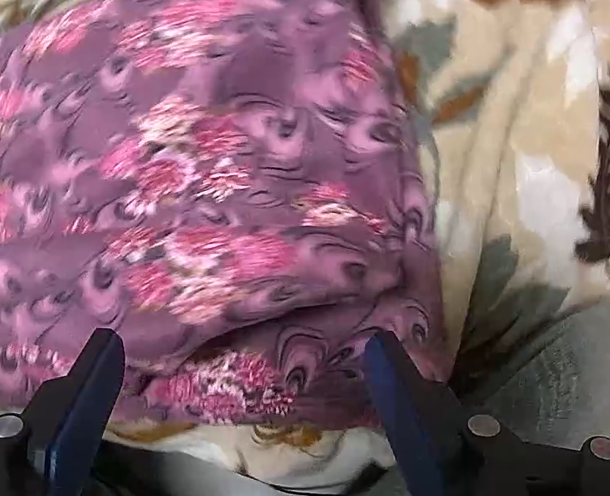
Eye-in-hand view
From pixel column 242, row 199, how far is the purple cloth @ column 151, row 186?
around 4.9 centimetres
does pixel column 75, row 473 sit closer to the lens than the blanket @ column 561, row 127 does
yes
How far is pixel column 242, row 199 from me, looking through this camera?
around 21.8 centimetres
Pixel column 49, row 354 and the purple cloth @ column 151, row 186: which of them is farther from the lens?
the purple cloth @ column 151, row 186
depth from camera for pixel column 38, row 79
around 23.1 centimetres
